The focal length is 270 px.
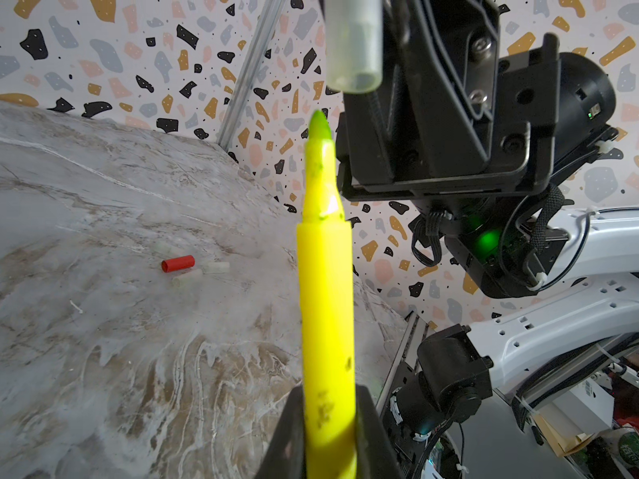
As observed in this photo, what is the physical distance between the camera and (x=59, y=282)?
0.289 metres

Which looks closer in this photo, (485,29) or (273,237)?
(485,29)

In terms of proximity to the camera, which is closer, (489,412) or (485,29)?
(485,29)

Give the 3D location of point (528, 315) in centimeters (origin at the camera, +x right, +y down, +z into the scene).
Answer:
(26.3, 8.9, 31.9)

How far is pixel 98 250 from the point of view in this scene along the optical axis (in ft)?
1.118

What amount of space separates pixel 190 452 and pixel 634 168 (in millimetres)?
778

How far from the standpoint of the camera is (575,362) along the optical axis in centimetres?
50.9

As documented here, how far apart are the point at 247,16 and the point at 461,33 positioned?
30.86 inches

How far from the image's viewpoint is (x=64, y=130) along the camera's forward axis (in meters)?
0.486

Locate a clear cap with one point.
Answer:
(354, 45)

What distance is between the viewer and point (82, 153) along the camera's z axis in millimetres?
464

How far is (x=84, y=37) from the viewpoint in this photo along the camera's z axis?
522mm

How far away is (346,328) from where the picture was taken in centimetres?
6.4

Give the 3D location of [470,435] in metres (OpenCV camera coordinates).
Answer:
(0.260, 0.314, 0.433)

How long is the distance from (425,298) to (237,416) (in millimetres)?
523

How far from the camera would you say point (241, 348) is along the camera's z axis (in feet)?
1.111

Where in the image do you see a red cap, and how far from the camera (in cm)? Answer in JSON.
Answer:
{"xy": [177, 264], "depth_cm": 37.2}

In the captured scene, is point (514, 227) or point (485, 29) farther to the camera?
point (514, 227)

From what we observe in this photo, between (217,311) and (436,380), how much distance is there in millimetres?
292
